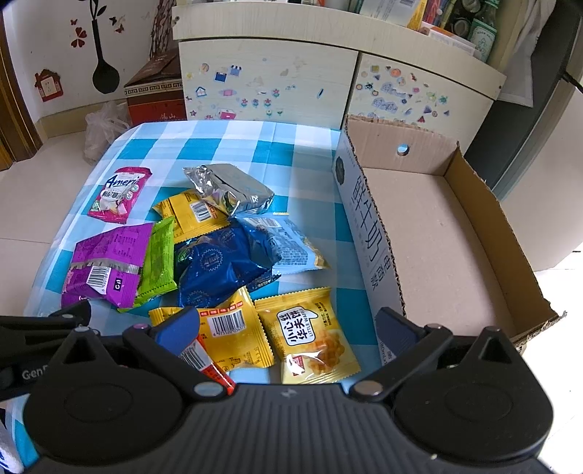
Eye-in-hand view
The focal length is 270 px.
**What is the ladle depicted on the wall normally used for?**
A ladle is normally used for serving soup or other liquids.

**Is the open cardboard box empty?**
Yes, it is.

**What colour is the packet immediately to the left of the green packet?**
The packet is purple.

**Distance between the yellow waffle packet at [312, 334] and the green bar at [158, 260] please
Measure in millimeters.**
147

